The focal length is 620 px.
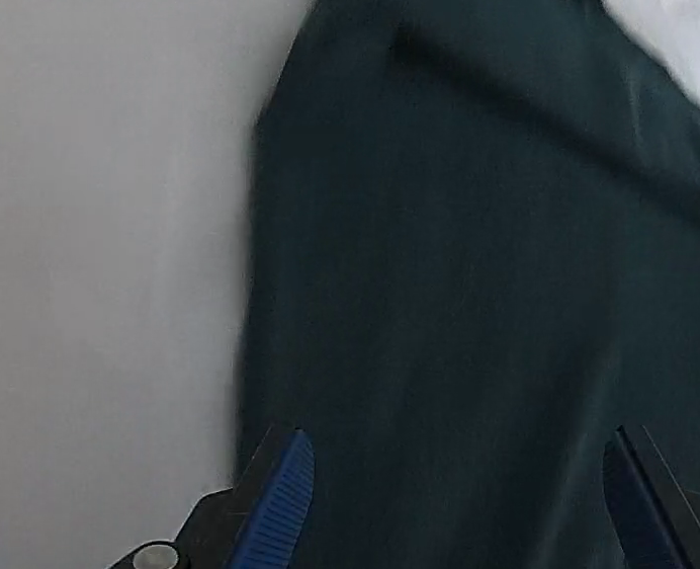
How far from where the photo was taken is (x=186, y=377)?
0.646ft

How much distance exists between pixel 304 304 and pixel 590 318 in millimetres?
177

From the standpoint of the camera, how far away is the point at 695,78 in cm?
72.2

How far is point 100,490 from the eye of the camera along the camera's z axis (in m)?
0.168

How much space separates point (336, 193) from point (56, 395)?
0.131 m

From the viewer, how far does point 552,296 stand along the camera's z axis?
0.315 meters

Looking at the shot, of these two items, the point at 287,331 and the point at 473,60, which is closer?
the point at 287,331

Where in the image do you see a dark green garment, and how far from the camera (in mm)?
(497, 252), 299 mm

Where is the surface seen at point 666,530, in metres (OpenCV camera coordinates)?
(0.043, 0.035, 0.078)

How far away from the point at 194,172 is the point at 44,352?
8.5 cm

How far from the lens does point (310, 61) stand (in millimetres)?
267

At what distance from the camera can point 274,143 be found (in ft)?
0.798

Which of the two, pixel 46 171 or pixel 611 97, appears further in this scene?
pixel 611 97

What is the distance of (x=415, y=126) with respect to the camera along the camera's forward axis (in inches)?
11.63

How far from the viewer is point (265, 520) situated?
0.094 meters

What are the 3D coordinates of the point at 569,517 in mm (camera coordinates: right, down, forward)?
(95, 104, 263)

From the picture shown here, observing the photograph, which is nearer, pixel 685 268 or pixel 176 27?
pixel 176 27

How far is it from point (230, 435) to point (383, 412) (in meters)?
0.059
